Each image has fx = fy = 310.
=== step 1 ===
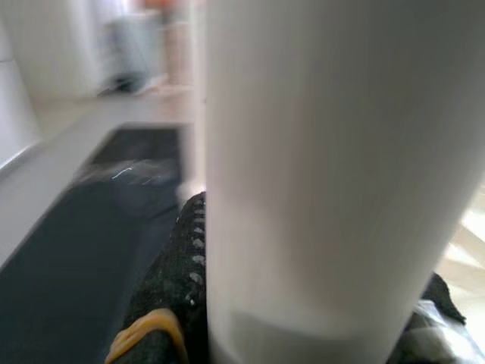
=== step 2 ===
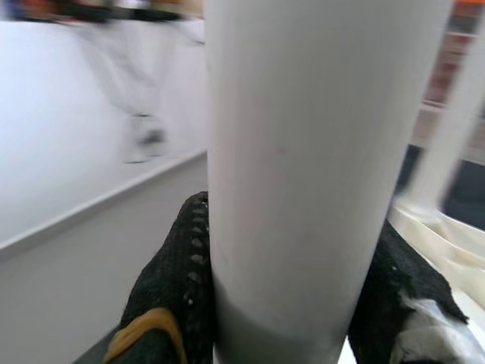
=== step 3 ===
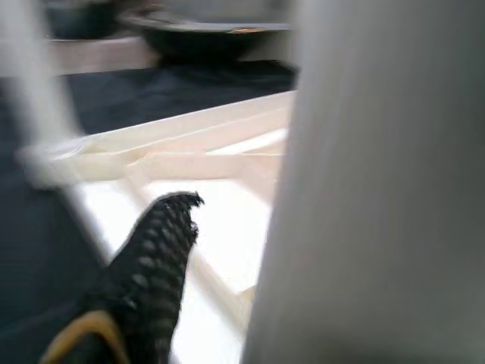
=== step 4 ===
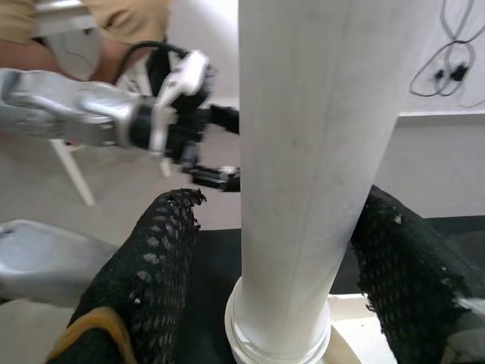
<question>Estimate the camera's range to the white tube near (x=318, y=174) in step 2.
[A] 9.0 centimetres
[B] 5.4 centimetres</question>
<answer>B</answer>
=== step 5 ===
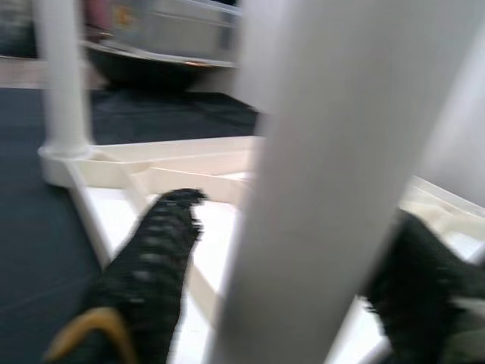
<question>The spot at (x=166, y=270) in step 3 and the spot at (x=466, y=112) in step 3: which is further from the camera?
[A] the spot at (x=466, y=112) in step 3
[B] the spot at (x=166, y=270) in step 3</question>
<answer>B</answer>
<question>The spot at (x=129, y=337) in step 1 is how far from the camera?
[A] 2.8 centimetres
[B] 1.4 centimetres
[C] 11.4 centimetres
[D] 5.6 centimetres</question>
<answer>D</answer>
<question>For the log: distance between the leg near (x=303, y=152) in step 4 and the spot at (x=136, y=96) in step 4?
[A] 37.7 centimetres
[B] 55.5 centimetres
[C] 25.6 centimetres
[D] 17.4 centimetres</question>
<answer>C</answer>
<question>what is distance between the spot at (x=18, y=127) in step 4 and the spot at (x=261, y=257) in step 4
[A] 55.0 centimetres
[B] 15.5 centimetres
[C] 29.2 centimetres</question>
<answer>C</answer>
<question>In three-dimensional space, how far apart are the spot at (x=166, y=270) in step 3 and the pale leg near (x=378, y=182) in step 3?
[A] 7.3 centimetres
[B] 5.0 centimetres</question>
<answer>B</answer>
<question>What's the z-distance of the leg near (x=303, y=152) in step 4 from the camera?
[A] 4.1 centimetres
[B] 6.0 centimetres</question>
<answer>B</answer>
